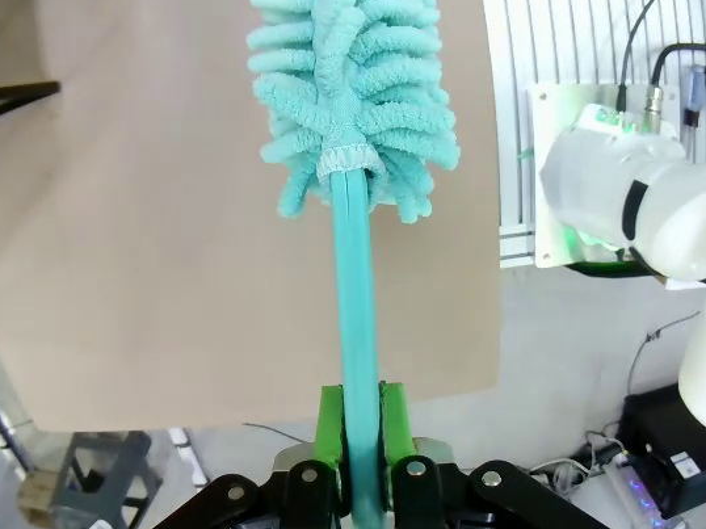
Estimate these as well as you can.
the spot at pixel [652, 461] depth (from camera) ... 141 centimetres
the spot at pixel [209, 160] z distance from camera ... 41 centimetres
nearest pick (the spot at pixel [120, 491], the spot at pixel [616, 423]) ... The spot at pixel [120, 491]
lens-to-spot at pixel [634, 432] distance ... 156 centimetres
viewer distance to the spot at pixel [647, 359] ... 155 centimetres
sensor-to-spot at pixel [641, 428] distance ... 151 centimetres
